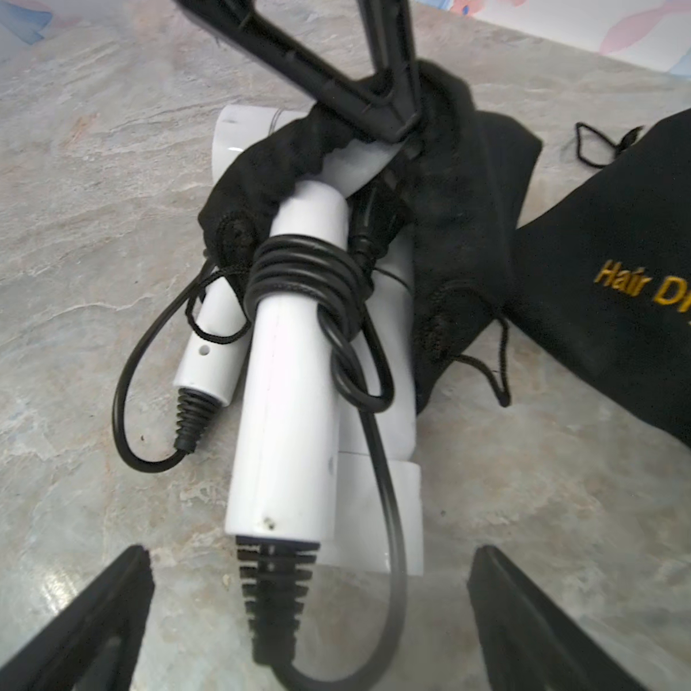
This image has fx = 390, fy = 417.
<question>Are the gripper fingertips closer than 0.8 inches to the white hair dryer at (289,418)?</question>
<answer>no</answer>
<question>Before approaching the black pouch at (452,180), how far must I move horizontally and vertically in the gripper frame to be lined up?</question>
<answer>The in-plane displacement from the gripper axis to the black pouch at (452,180) amounts to 5.2 centimeters right and 7.4 centimeters up.</answer>
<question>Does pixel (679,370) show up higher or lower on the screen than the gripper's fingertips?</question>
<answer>Pixel (679,370) is higher in the photo.</answer>
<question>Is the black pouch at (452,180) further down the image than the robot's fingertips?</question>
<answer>No.</answer>
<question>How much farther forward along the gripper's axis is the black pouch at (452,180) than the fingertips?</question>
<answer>Moving straight along its axis, the tool tip reaches the level of the black pouch at (452,180) after 9.9 centimeters.</answer>
